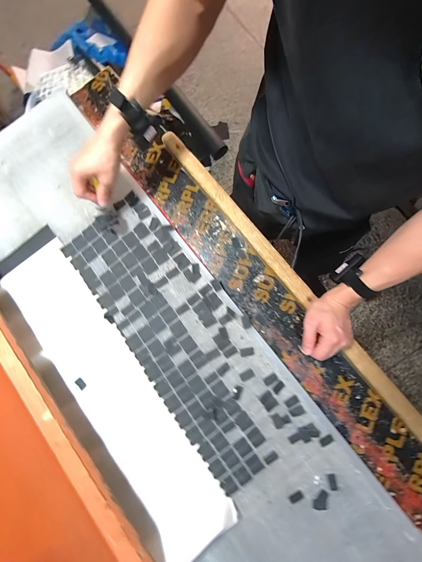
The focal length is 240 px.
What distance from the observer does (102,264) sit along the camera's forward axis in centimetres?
55.9

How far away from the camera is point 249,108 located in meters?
1.642

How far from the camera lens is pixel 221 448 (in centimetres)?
49.1

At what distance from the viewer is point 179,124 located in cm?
159.6

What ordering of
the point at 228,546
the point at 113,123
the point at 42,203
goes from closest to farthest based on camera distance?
the point at 113,123 < the point at 228,546 < the point at 42,203

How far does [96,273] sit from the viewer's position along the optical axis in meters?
0.555

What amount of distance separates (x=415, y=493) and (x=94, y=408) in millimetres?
674

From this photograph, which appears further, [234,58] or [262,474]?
[234,58]

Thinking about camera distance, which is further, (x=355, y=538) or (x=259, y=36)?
(x=259, y=36)

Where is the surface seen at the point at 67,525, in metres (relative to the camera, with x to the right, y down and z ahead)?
(-0.223, 0.381, 0.365)

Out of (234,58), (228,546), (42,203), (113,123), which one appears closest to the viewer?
(113,123)

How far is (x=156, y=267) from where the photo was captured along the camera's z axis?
553mm

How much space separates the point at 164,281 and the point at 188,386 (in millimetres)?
237

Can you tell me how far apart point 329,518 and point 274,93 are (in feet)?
2.490

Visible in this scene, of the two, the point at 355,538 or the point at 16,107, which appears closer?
the point at 355,538

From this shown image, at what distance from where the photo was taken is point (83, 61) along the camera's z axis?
105.7cm

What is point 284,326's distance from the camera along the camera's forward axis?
0.540m

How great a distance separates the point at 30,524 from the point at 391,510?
621 mm

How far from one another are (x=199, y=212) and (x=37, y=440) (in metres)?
0.553

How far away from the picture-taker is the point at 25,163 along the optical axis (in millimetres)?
610

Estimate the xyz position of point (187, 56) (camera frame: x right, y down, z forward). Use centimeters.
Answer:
(-3.7, -36.1, 39.3)

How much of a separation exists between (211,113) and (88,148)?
1503 millimetres

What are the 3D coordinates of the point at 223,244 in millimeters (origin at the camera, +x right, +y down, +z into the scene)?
(29, -85, 576)
